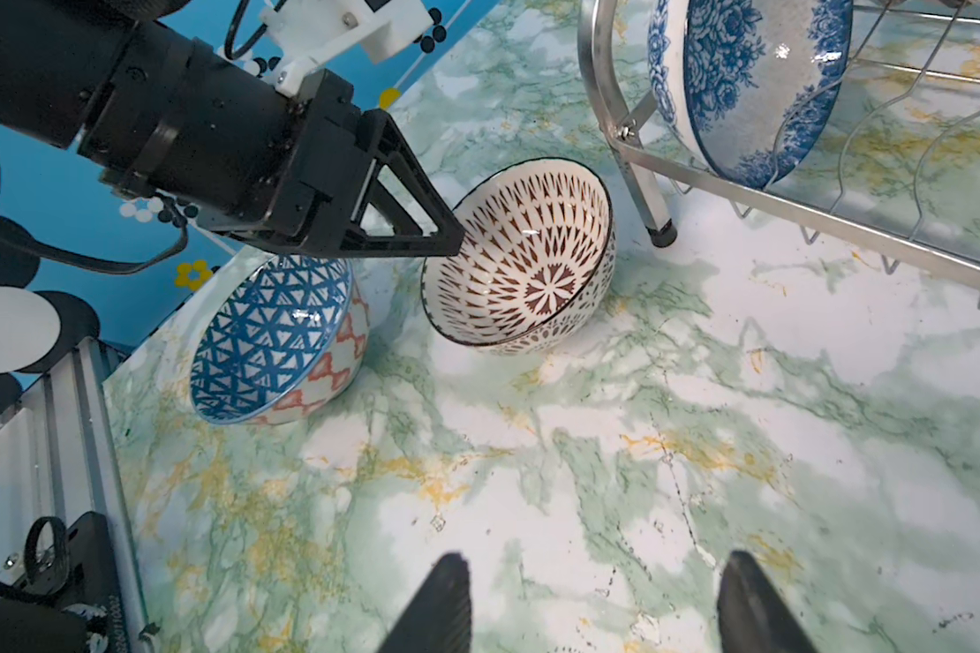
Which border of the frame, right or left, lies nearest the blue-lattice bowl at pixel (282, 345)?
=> left
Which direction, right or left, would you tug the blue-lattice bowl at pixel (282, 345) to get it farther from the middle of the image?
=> left
